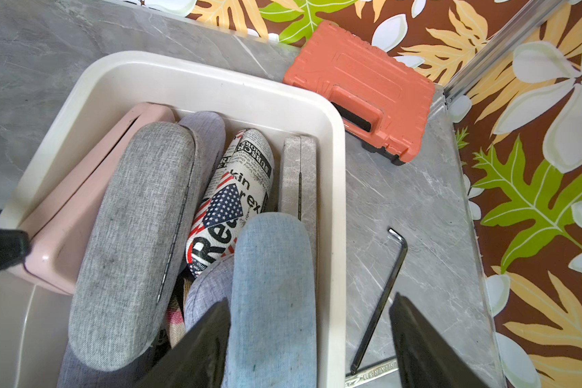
What move in the plane normal to the approach direction makes the tool tip face the pink case near <59, 224> head-on, in inches? Round it.
Answer: 6 inches to the left, 0 inches up
Which way is the storage box near <130, 78> from the fingertips, left or right, and how far, in inches? Round it.
Answer: 6 inches to the left
What's the end-effector-frame vertical offset between the gripper's line and the storage box near <130, 78>, in inches? Round it.
Answer: 3 inches up
fingertips to the pink case near <59, 224>, forward component along the gripper's pointing direction only, in inches? Round it.
Answer: Approx. 2 inches
In this picture, how far from the camera is the storage box near <130, 78>, in inches? Round it.
Answer: Approx. 8 inches
